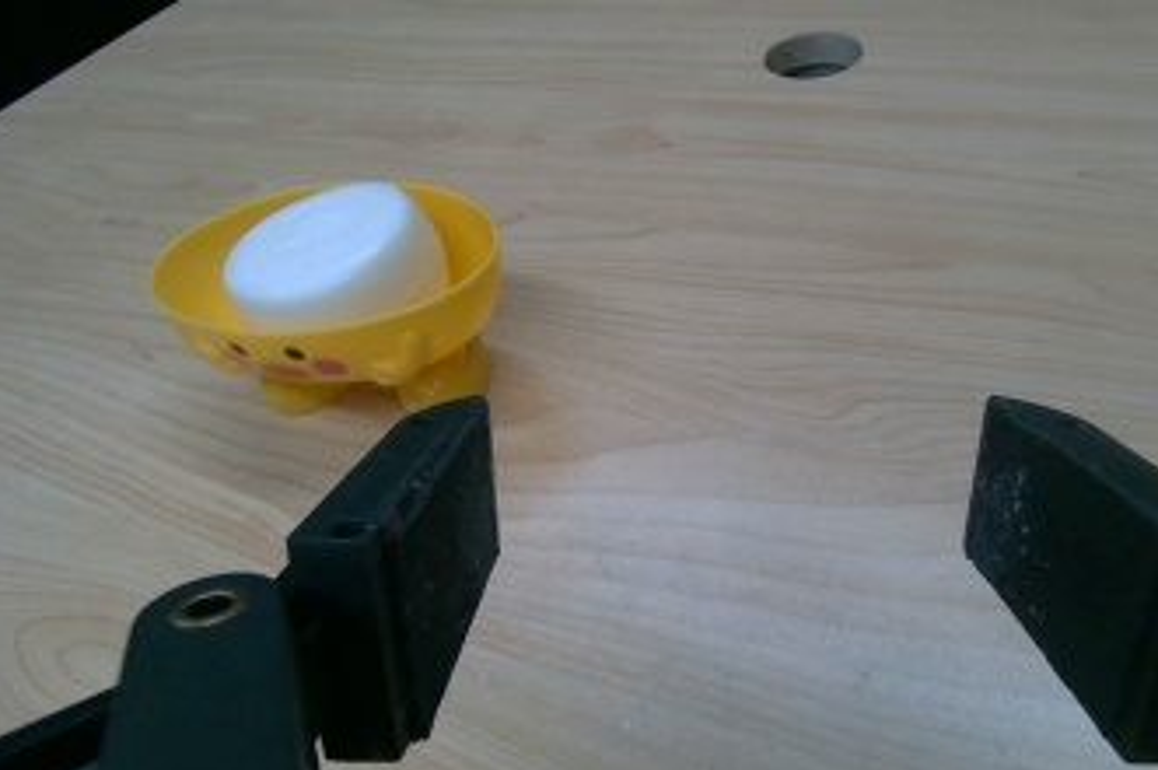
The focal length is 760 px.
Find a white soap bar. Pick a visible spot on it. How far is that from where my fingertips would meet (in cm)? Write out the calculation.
Where the fingertips would meet: pixel (730, 464), depth ~ 11.2 cm
White soap bar: pixel (341, 260), depth ~ 22.4 cm
Ahead = object depth - fingertip depth = 22.4 - 11.2 = 11.2 cm
Right of the fingertips ~ -10.6 cm
Down from the fingertips ~ -5.3 cm
Total distance = sqrt(ahead**2 + right**2 + down**2) = sqrt(11.2**2 + (-10.6)**2 + (-5.3)**2) = 16.3 cm
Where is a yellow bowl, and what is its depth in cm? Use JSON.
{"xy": [411, 351], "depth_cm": 22.6}
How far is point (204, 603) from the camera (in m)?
0.07
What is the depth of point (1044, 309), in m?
0.25
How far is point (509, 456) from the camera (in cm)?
24.9
